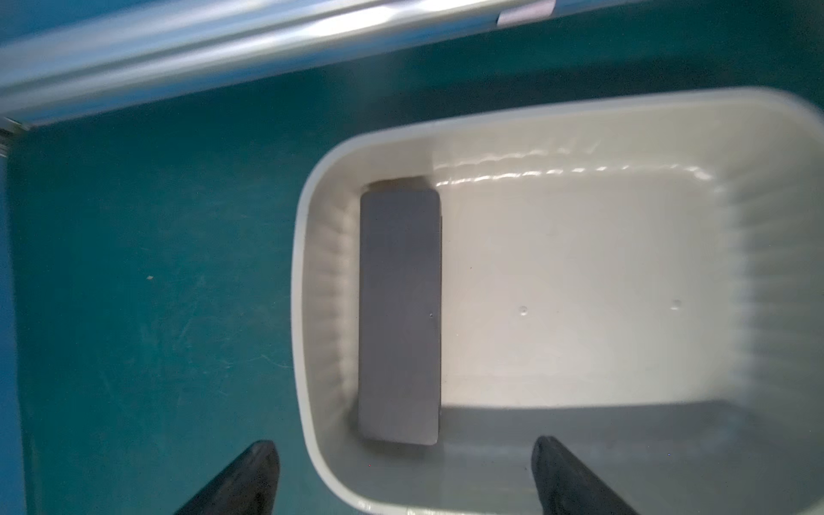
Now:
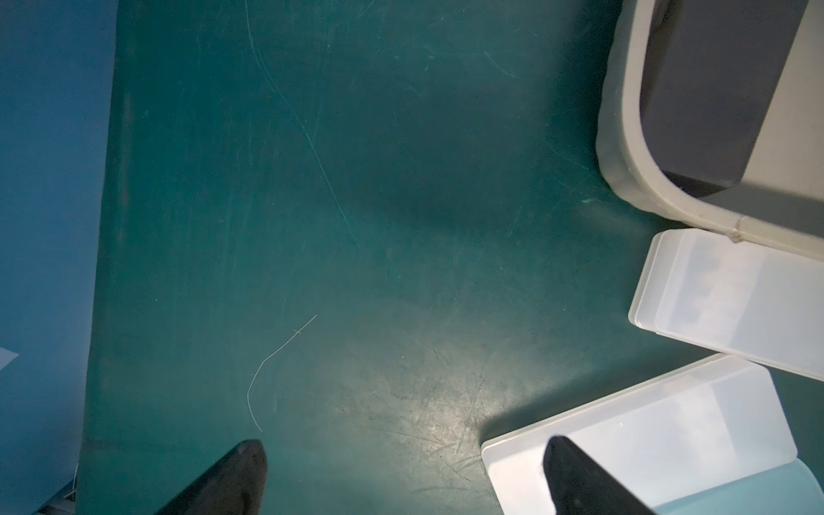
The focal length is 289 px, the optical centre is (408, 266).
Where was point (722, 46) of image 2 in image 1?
[394, 347]
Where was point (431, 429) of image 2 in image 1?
out of view
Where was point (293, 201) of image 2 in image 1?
[160, 493]
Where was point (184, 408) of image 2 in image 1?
out of view
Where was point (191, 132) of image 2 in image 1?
[82, 456]
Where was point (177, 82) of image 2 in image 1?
[68, 421]
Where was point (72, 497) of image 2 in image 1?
out of view
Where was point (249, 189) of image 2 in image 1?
[129, 490]
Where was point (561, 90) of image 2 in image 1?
hidden
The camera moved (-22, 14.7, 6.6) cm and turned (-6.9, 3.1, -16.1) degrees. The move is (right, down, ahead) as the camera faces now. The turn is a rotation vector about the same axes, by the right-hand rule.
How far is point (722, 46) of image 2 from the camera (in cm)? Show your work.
Same point in image 1: (394, 347)
Lens distortion: small, but non-square pixels can throw off triangulation
Estimated depth: about 16.9 cm
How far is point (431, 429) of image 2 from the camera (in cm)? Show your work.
Same point in image 1: out of view, so can't triangulate
Estimated depth: about 23.0 cm
